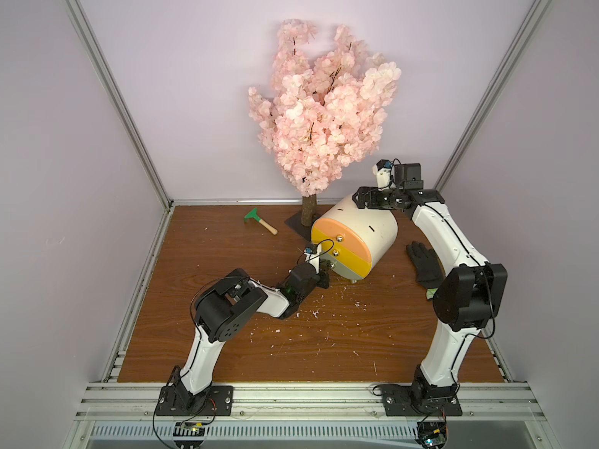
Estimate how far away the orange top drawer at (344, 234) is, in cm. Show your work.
Edge pixels: (318, 218), (369, 250)
Actual size ~ 19.3 cm
Size in the image = sqrt((369 - 318)**2 + (250 - 218)**2) = 60 px
Focal length ~ 280 px
Distance = focal length * actual size / size in the image = 280 * 19.3 / 60 = 90.1 cm
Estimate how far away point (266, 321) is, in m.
0.89
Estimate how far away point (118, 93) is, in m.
0.89
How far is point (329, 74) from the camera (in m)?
0.75
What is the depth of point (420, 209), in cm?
62.1
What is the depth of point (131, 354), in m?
0.84
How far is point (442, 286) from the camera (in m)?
0.53
